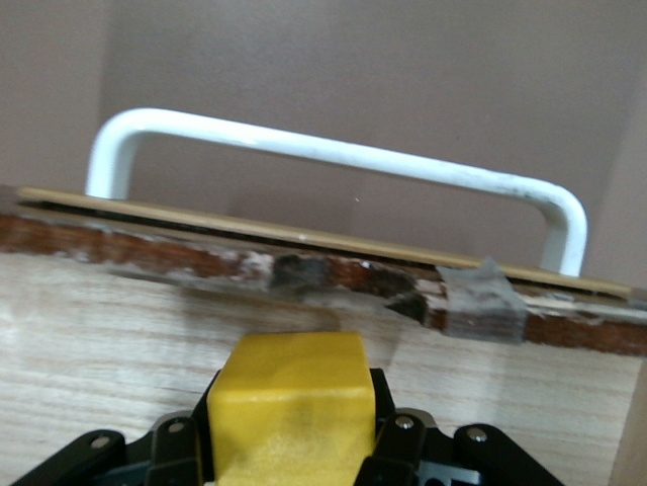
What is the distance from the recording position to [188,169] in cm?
25.8

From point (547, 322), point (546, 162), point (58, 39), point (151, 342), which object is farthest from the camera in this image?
point (546, 162)

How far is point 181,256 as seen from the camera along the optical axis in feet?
0.287

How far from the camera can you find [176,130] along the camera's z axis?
119mm

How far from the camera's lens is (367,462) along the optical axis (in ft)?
0.296

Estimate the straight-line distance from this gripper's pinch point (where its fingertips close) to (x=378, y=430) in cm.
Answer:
5.3

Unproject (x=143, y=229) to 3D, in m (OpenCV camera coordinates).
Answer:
(-0.044, -0.004, 0.094)

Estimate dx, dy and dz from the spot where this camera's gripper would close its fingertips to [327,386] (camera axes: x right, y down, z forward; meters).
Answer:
(0.011, -0.019, -0.051)

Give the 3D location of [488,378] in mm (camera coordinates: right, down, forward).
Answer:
(71, 58, 169)

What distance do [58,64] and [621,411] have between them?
360 mm

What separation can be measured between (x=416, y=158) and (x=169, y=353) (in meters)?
0.121

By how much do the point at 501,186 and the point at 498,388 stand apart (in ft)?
0.309

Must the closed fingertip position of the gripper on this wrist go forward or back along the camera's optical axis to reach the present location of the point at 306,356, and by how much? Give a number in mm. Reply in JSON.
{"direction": "back", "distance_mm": 30}

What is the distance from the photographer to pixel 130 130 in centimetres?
11.9

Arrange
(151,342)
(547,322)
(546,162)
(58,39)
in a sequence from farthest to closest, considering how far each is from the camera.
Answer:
(546,162) > (58,39) > (151,342) > (547,322)

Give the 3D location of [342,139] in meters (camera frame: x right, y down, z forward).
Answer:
(0.011, -0.070, 0.261)

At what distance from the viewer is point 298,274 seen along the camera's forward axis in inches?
3.91

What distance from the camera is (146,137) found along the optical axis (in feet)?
0.409

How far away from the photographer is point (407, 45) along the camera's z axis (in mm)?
252

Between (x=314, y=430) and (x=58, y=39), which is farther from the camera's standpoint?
(x=58, y=39)

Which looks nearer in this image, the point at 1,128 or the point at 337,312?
the point at 337,312

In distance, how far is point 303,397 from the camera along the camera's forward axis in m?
0.110

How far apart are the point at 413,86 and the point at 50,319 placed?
238 mm

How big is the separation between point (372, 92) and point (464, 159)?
78mm

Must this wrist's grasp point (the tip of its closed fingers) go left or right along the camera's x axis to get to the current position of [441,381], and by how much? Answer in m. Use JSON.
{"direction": "right", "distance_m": 0.060}

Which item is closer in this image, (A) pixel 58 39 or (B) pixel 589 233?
(A) pixel 58 39

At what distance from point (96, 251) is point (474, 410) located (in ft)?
0.528
